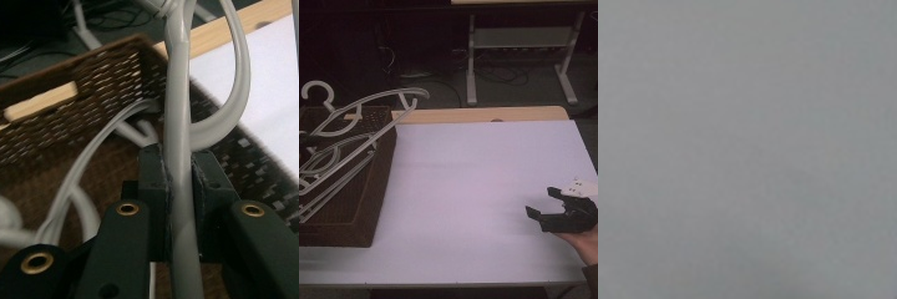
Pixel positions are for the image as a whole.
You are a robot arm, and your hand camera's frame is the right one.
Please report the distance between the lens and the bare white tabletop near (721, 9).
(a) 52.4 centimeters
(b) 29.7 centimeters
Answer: (b)
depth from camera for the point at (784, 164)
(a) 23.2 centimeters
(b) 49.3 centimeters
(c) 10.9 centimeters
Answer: (a)
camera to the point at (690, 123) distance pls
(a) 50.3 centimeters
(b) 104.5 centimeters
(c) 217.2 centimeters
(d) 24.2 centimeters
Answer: (d)
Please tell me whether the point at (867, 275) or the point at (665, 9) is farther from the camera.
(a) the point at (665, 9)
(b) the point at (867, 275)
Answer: (a)
